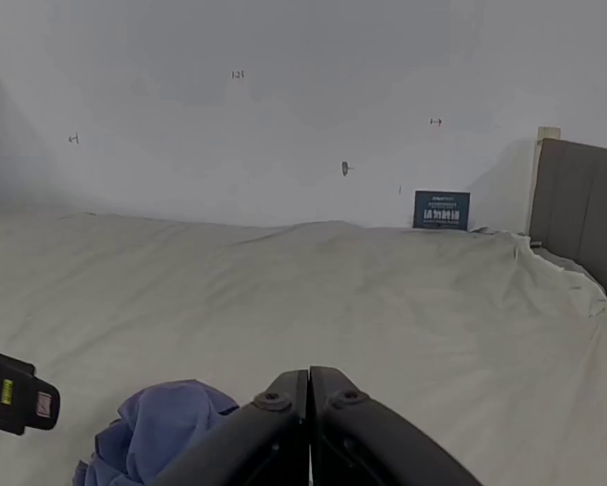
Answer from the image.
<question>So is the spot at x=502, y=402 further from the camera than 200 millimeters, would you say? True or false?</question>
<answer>True</answer>
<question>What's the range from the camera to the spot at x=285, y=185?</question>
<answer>Looks like 1220 millimeters.</answer>
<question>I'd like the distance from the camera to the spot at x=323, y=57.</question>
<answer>Estimated at 1083 millimeters.</answer>
